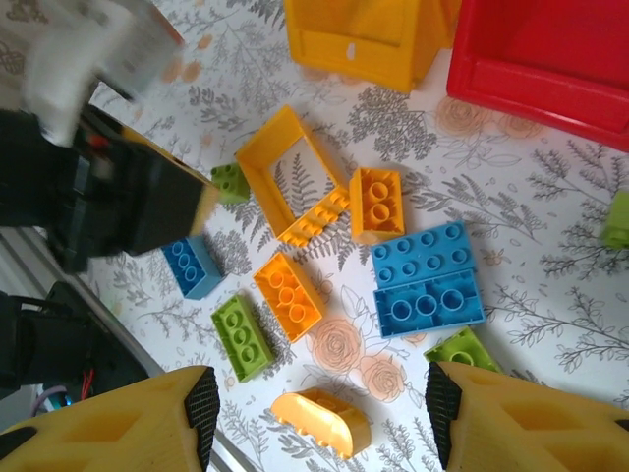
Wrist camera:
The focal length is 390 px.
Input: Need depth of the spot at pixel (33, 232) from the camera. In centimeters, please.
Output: 52.4 cm.
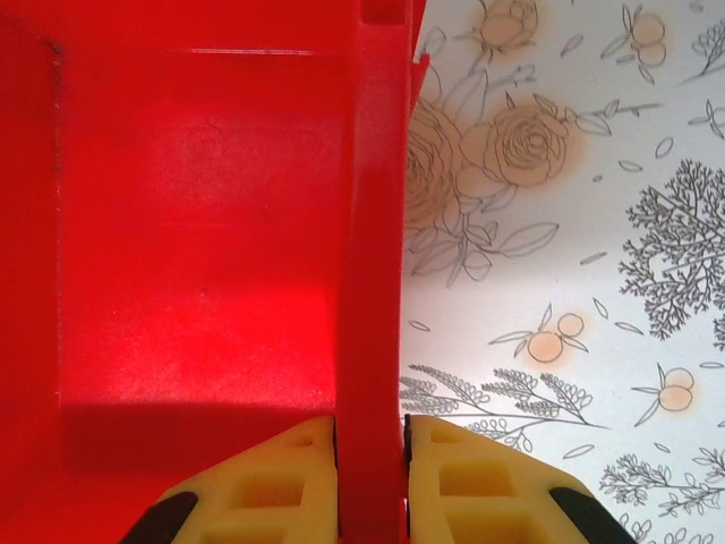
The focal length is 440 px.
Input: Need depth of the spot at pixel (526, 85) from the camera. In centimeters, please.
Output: 14.3 cm.
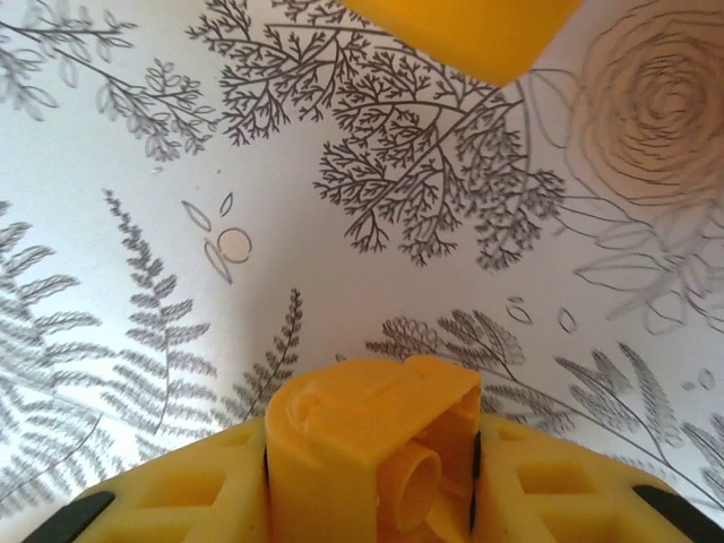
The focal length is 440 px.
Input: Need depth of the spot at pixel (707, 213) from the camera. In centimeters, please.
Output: 8.8 cm.
